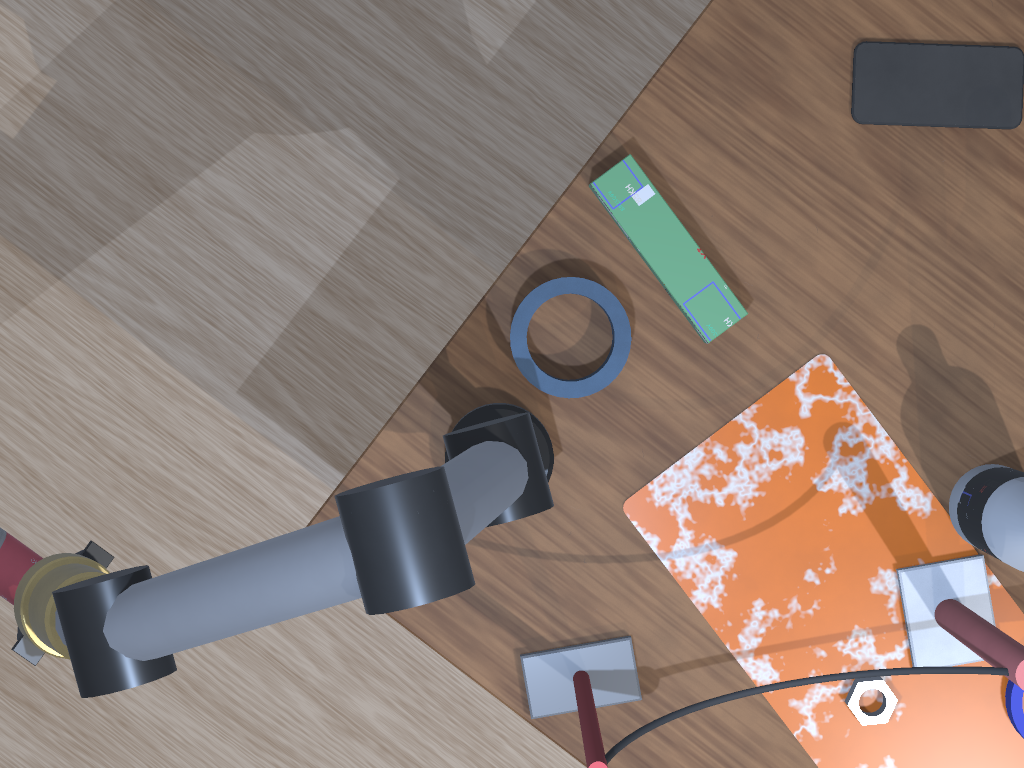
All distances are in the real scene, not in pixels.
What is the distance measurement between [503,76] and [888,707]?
1176mm

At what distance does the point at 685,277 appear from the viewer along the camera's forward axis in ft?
6.891

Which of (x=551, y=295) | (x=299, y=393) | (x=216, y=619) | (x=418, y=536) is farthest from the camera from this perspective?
(x=299, y=393)

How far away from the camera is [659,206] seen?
6.884ft

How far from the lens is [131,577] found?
5.693ft

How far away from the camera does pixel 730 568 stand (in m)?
2.147

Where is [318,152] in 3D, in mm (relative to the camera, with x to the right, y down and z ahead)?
(-242, -290, 3040)

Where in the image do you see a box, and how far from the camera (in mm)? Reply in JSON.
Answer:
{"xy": [668, 249], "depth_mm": 2100}

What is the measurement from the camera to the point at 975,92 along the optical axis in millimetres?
2126

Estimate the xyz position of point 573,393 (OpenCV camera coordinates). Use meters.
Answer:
(0.053, 0.008, 2.095)

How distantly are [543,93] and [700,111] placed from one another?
92.0 cm

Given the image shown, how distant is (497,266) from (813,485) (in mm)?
973

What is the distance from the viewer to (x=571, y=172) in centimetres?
304.1

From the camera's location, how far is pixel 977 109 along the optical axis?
2.126 meters

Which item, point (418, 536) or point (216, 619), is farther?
point (216, 619)

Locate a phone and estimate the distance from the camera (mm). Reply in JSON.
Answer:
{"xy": [937, 85], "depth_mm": 2126}

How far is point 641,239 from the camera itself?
6.887 feet

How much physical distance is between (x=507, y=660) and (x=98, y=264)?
43.44 inches

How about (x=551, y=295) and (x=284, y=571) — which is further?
(x=551, y=295)
